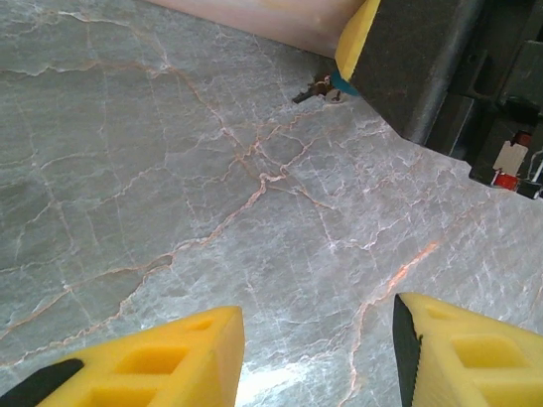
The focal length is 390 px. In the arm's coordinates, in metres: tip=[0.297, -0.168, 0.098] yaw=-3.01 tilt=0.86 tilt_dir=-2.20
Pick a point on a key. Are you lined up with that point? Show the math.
Key: pixel (316, 92)
Where the gripper would land if lowered straight down: (189, 275)
Gap right in the image ≈ 0.065 m
Gap up in the image ≈ 0.090 m
Image right, in the arm's axes = (cos(yaw), sin(yaw)) = (cos(-3.01), sin(-3.01)) = (-0.991, -0.131)
Image up, in the arm's axes = (-sin(yaw), cos(yaw)) = (0.131, -0.991)
Move = gap right × image right + gap up × image up = 0.065 × (-0.991, -0.131) + 0.090 × (0.131, -0.991) = (-0.053, -0.098) m
Goal = tip + move = (0.297, -0.168) + (-0.053, -0.098) = (0.244, -0.266) m
Length of the move = √((-0.053)² + (-0.098)²) = 0.111 m
Lined up (within 0.02 m)? 0.111 ≥ 0.02, so no
